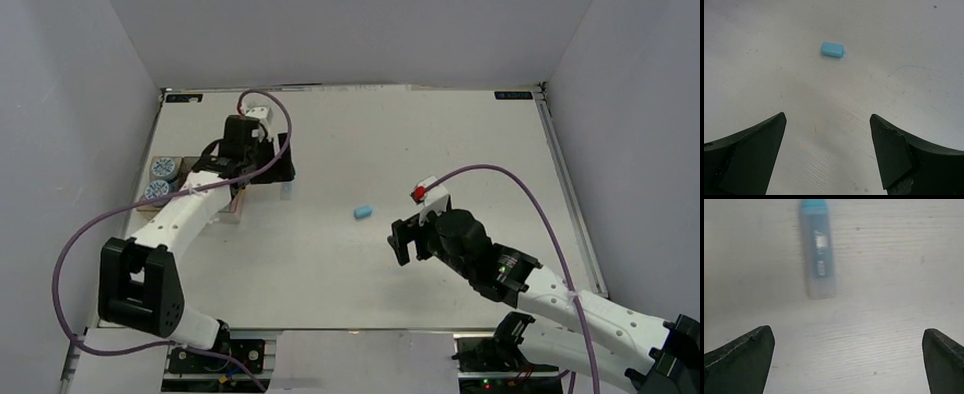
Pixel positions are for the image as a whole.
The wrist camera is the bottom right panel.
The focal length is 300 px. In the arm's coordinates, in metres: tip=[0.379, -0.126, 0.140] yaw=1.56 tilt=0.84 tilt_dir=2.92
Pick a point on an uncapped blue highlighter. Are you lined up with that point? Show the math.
Uncapped blue highlighter: at (815, 249)
Where the gripper would land if lowered straight down: (820, 310)
Offset right in the picture ≈ -0.006 m
Offset up in the picture ≈ 0.053 m
Picture right, in the arm's axes = (cos(yaw), sin(yaw)) = (cos(1.56), sin(1.56)) = (0.011, 1.000)
Picture up, in the arm's axes = (-sin(yaw), cos(yaw)) = (-1.000, 0.011)
Move = offset right · picture right + offset up · picture up = -0.006 · (0.011, 1.000) + 0.053 · (-1.000, 0.011) = (-0.053, -0.005) m
New position = tip + move = (0.379, -0.126) + (-0.053, -0.005) = (0.326, -0.131) m
Length of the move = √((-0.053)² + (-0.005)²) = 0.053 m
Lined up (within 0.02 m)? 0.053 ≥ 0.02, so no
